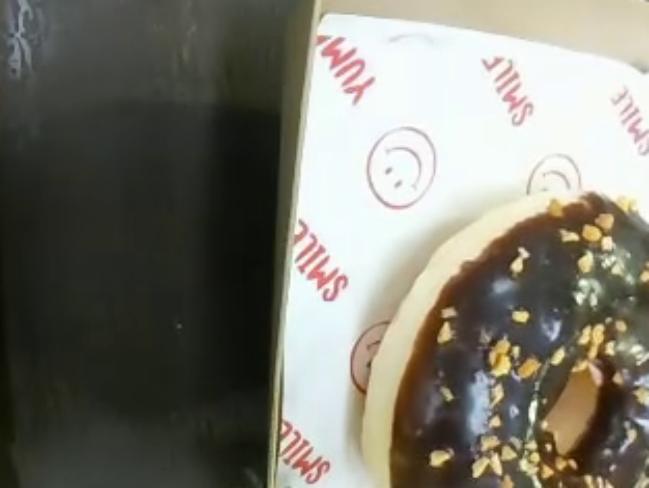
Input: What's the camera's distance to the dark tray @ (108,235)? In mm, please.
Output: It's roughly 162 millimetres from the lens.
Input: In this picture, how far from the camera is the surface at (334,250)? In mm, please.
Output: About 166 millimetres.
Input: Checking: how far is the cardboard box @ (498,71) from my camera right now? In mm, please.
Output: Around 177 millimetres.
